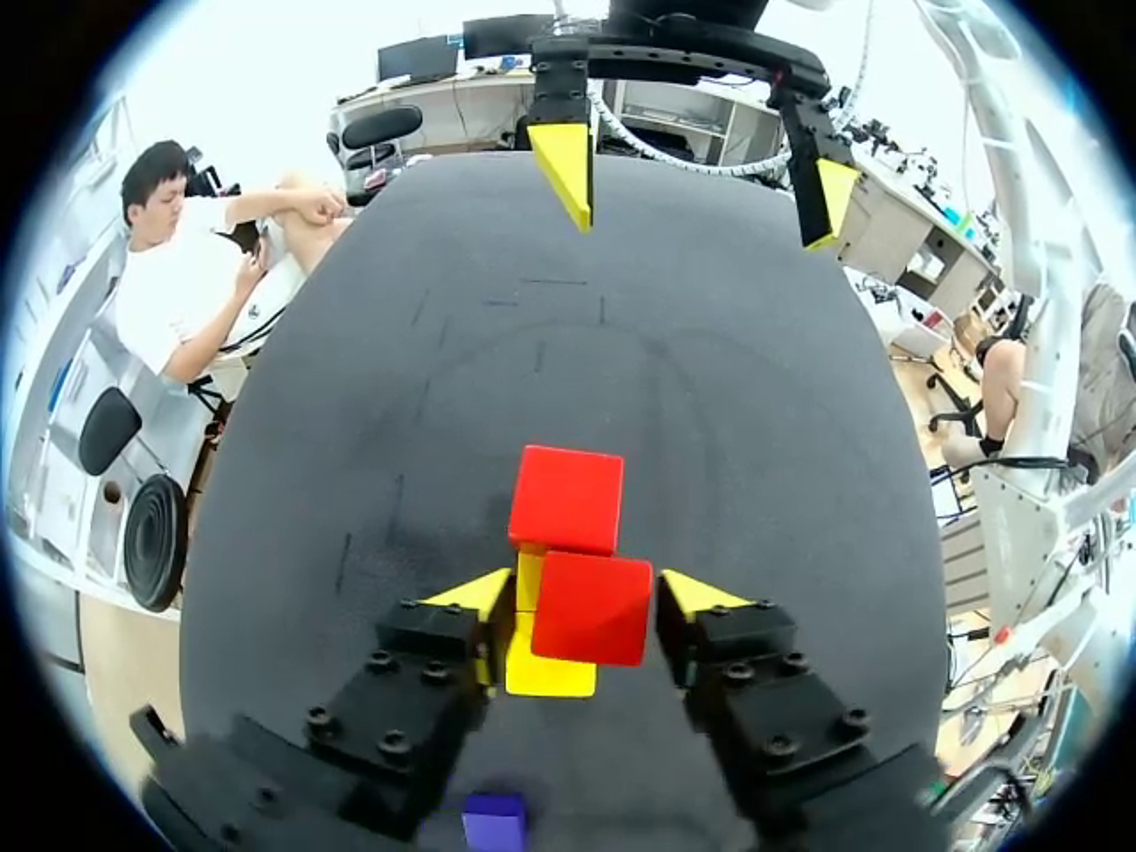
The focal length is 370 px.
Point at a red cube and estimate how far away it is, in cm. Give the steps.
Position in the image: (570, 489)
Opposite edges: (515, 495), (620, 505)
Span in the image = √((620 - 515)² + (505 - 495)²) = 105 px
True span ≈ 3.1 cm
Depth = focal length × true span / span in the image = 370 × 3.1 / 105 = 10.9 cm
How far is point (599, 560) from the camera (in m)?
0.098
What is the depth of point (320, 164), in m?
1.236
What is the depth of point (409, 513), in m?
0.217
